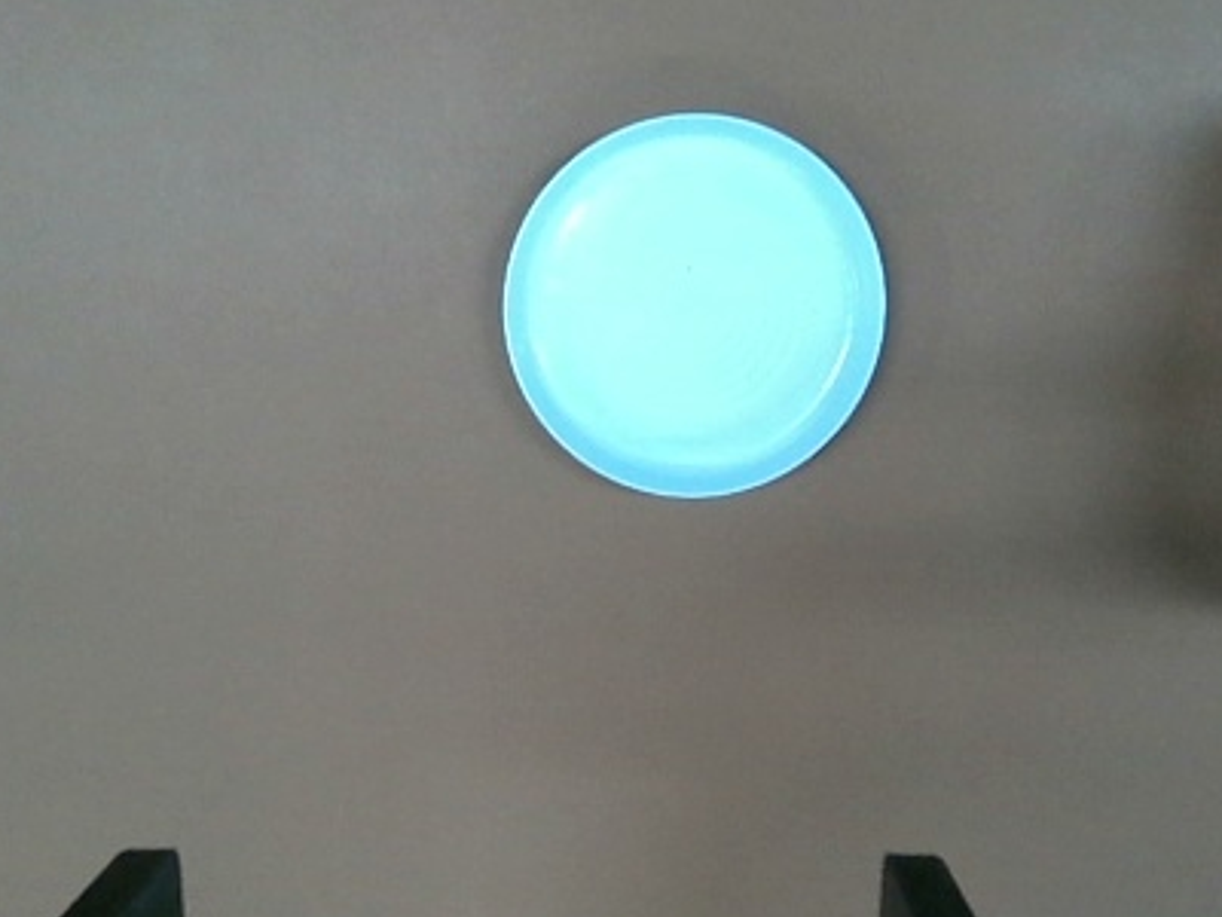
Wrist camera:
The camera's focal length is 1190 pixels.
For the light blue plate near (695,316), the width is 185 millimetres.
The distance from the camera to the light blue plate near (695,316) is 591 millimetres.
